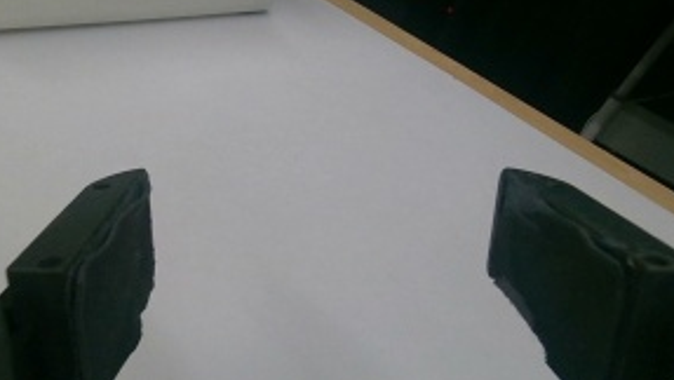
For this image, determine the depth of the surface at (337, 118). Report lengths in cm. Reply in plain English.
The depth is 33.5 cm.
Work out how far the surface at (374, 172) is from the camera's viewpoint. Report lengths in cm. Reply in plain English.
30.1 cm.
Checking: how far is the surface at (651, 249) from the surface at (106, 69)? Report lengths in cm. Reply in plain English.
28.9 cm or so.
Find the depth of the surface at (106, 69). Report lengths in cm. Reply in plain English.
It's roughly 28.8 cm from the lens.
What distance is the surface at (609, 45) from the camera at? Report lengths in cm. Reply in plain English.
189.5 cm.
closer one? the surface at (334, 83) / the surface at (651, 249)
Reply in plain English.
The surface at (651, 249), I think.
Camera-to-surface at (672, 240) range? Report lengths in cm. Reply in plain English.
The depth is 35.6 cm.
